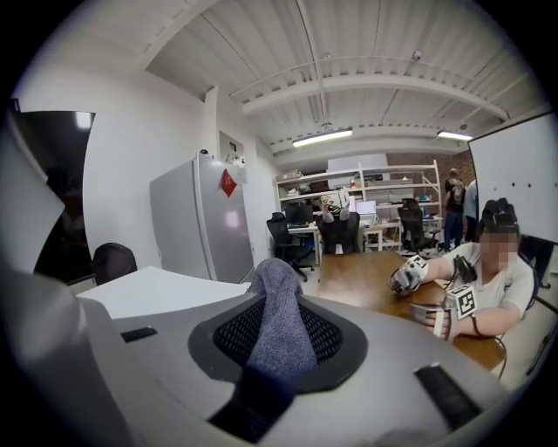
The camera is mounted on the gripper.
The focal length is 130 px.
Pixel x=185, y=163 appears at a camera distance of 24.2 inches.
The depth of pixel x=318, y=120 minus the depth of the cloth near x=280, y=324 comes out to 82.7 inches.
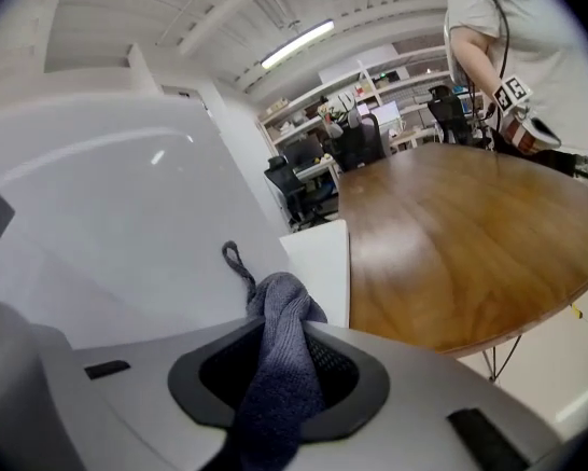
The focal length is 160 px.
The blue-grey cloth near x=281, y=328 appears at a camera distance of 3.6 inches.
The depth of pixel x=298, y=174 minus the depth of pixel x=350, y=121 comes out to 57.1 inches.
